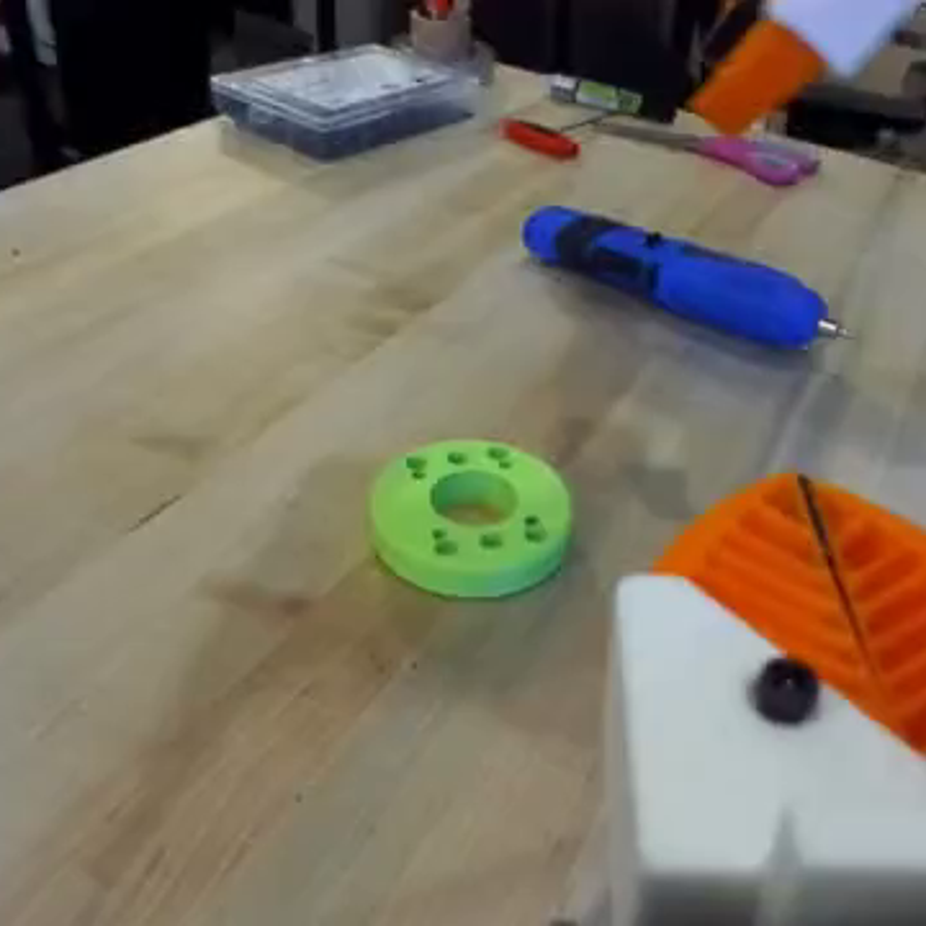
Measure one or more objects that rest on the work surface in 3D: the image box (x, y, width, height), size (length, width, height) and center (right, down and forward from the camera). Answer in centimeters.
green plastic ring: [370, 440, 201, 159]; [8.4, 8.4, 2.0]; [0.4, 2.6, 41.3] cm

